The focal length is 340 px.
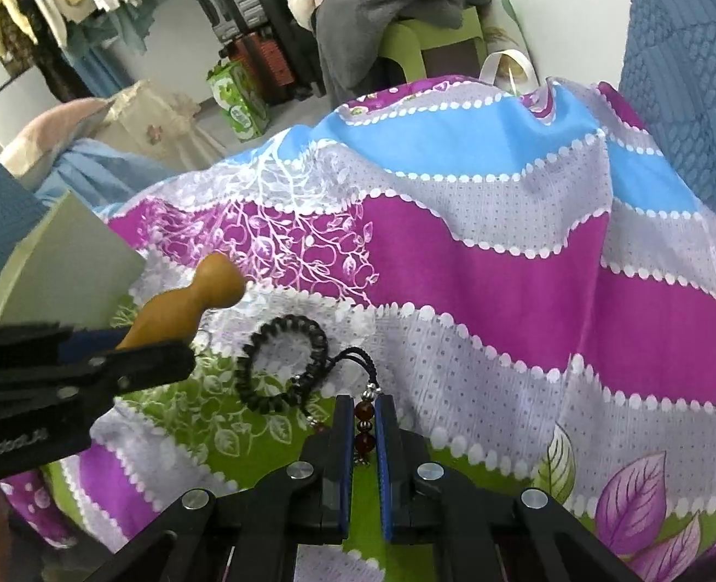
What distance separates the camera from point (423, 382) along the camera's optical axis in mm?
123

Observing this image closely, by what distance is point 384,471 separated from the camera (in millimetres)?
77

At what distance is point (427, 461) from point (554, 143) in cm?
17.3

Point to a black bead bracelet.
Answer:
(281, 364)

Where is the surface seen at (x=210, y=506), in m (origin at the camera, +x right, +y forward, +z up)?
(-0.034, 0.059, -0.048)

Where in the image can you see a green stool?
(414, 42)

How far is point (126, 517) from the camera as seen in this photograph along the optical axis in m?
0.132

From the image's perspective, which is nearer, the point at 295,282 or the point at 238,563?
the point at 238,563

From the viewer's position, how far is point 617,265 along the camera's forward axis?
0.130 metres

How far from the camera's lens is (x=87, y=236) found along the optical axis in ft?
0.638

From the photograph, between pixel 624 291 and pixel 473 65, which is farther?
pixel 473 65

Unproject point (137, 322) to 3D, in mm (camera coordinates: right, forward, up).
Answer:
(-104, 133, -13)

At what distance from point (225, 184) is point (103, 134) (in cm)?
50.5

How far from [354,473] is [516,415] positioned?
0.073 metres

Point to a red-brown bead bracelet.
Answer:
(364, 427)

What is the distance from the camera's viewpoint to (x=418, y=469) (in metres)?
0.076

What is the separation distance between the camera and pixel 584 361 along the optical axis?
3.65 inches

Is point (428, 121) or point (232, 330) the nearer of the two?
point (232, 330)

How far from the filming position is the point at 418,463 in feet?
0.265

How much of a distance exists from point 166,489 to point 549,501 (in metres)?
0.180
